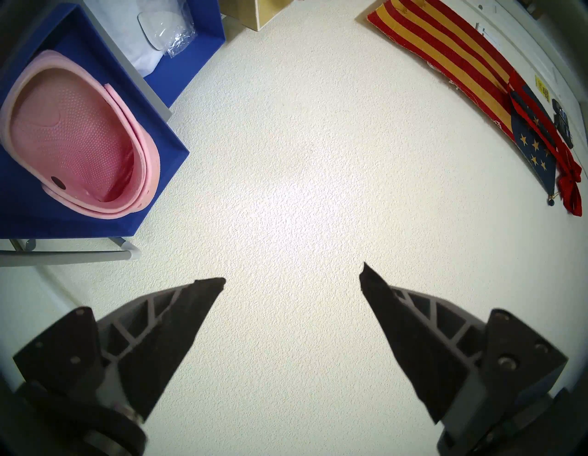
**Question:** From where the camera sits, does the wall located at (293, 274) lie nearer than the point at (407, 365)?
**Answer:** Nope.

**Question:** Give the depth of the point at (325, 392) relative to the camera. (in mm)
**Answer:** 358

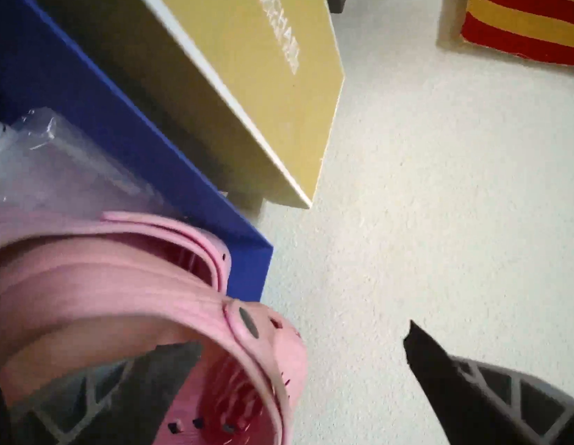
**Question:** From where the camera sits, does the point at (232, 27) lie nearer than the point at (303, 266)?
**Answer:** Yep.

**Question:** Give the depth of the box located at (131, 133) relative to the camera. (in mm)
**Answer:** 145

